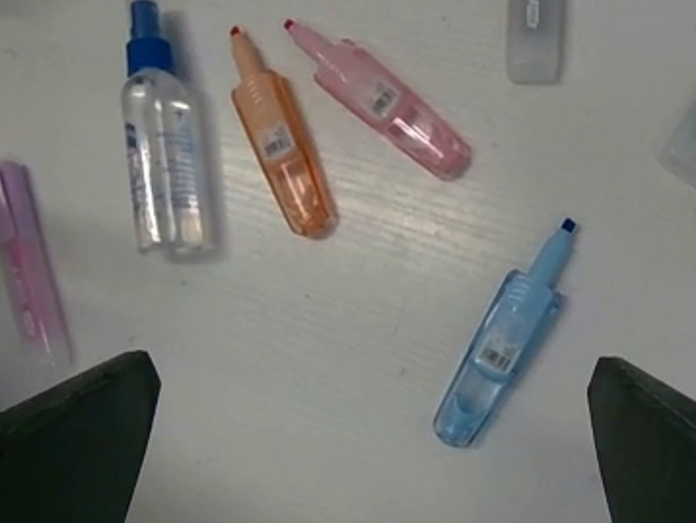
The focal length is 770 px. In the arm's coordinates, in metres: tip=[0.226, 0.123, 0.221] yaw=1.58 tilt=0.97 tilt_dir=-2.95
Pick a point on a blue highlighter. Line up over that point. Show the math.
Blue highlighter: at (525, 308)
Going straight down, the gripper lands at: (504, 351)
Gap right in the image: about 0.009 m
Gap up in the image: about 0.019 m
Image right, in the arm's axes = (cos(yaw), sin(yaw)) = (cos(1.58), sin(1.58)) = (-0.009, 1.000)
Image up, in the arm's axes = (-sin(yaw), cos(yaw)) = (-1.000, -0.009)
Move = gap right * image right + gap up * image up = 0.009 * (-0.009, 1.000) + 0.019 * (-1.000, -0.009) = (-0.019, 0.009) m
Target = tip + move = (0.226, 0.123) + (-0.019, 0.009) = (0.207, 0.132) m
Length of the move = sqrt((-0.019)^2 + 0.009^2) = 0.021 m
Lined up to begin with (within 0.02 m)? 0.021 >= 0.02, so no
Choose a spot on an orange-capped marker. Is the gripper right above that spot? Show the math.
Orange-capped marker: at (267, 105)
Going straight down, the gripper lands at: (504, 351)
Gap right in the image: about -0.113 m
Gap up in the image: about 0.117 m
Image right, in the arm's axes = (cos(yaw), sin(yaw)) = (cos(1.58), sin(1.58)) = (-0.009, 1.000)
Image up, in the arm's axes = (-sin(yaw), cos(yaw)) = (-1.000, -0.009)
Move = gap right * image right + gap up * image up = -0.113 * (-0.009, 1.000) + 0.117 * (-1.000, -0.009) = (-0.116, -0.114) m
Target = tip + move = (0.226, 0.123) + (-0.116, -0.114) = (0.110, 0.009) m
Length of the move = sqrt((-0.116)^2 + (-0.114)^2) = 0.163 m
Lined up (within 0.02 m)? 0.163 >= 0.02, so no
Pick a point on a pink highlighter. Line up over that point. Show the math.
Pink highlighter: at (352, 74)
Going straight down, the gripper lands at: (504, 351)
Gap right in the image: about -0.070 m
Gap up in the image: about 0.129 m
Image right, in the arm's axes = (cos(yaw), sin(yaw)) = (cos(1.58), sin(1.58)) = (-0.009, 1.000)
Image up, in the arm's axes = (-sin(yaw), cos(yaw)) = (-1.000, -0.009)
Move = gap right * image right + gap up * image up = -0.070 * (-0.009, 1.000) + 0.129 * (-1.000, -0.009) = (-0.128, -0.071) m
Target = tip + move = (0.226, 0.123) + (-0.128, -0.071) = (0.098, 0.052) m
Length of the move = sqrt((-0.128)^2 + (-0.071)^2) = 0.146 m
Lined up to begin with (within 0.02 m)? 0.146 >= 0.02, so no
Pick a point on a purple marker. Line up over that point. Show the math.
Purple marker: at (12, 220)
Going straight down, the gripper lands at: (504, 351)
Gap right in the image: about -0.259 m
Gap up in the image: about 0.067 m
Image right, in the arm's axes = (cos(yaw), sin(yaw)) = (cos(1.58), sin(1.58)) = (-0.009, 1.000)
Image up, in the arm's axes = (-sin(yaw), cos(yaw)) = (-1.000, -0.009)
Move = gap right * image right + gap up * image up = -0.259 * (-0.009, 1.000) + 0.067 * (-1.000, -0.009) = (-0.065, -0.260) m
Target = tip + move = (0.226, 0.123) + (-0.065, -0.260) = (0.161, -0.137) m
Length of the move = sqrt((-0.065)^2 + (-0.260)^2) = 0.268 m
Lined up to begin with (within 0.02 m)? 0.268 >= 0.02, so no
